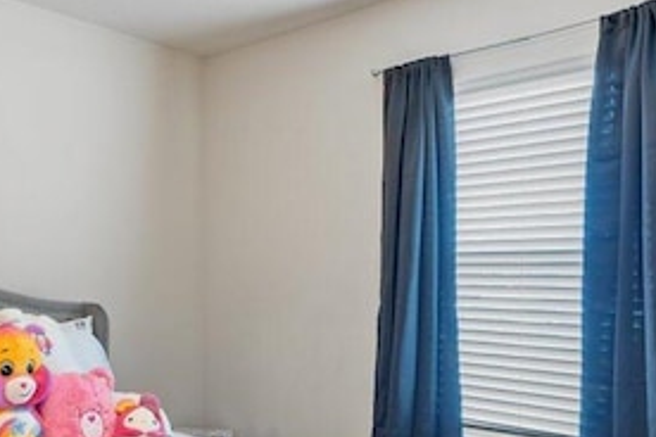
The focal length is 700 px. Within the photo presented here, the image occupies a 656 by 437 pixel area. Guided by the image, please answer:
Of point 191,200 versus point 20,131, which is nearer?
point 20,131

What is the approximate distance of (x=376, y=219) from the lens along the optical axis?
3.45 m

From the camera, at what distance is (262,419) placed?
3.77 metres

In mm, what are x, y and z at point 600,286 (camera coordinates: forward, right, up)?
(2810, 944, -257)

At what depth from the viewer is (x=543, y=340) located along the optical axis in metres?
3.03

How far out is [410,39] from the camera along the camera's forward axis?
3423 millimetres

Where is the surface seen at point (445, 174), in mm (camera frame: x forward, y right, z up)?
(3233, 471, 179)

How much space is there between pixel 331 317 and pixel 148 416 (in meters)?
1.46

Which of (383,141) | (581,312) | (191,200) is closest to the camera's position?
(581,312)

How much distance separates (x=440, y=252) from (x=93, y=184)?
1.73 metres

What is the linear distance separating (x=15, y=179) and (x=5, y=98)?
0.38 metres

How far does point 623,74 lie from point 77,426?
2263 mm

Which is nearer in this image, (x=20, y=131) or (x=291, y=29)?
(x=20, y=131)

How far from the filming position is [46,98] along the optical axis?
328cm

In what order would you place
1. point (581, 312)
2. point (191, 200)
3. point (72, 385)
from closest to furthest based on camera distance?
point (72, 385) → point (581, 312) → point (191, 200)

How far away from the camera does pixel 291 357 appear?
370 centimetres

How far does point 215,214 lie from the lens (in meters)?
4.06

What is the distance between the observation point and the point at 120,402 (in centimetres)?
230

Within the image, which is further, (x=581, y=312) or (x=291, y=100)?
(x=291, y=100)

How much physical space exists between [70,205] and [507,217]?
2015 millimetres

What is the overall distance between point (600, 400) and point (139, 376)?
2163 mm

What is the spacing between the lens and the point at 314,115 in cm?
370

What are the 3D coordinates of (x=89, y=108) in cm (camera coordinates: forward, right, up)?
(351, -124, 57)
